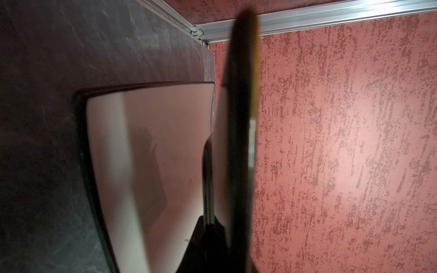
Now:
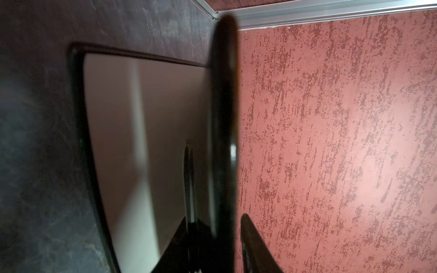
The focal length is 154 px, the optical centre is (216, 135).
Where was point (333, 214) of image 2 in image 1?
[317, 205]
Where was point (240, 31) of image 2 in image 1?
[218, 42]
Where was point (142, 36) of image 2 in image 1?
[127, 63]
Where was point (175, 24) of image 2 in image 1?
[157, 46]
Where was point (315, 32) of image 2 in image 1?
[285, 41]
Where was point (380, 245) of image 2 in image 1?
[360, 227]
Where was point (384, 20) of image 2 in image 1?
[341, 29]
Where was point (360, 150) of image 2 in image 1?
[334, 144]
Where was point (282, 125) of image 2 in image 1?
[265, 127]
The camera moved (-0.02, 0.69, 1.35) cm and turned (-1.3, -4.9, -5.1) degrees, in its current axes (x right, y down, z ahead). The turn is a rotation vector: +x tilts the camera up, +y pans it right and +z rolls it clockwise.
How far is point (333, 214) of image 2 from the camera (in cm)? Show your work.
Same point in image 1: (317, 205)
Lens distortion: small, but non-square pixels can throw off triangulation
Estimated depth ≈ 42.6 cm
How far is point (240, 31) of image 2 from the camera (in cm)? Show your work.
Same point in image 1: (218, 42)
Lens distortion: small, but non-square pixels can throw off triangulation
Estimated depth ≈ 38.4 cm
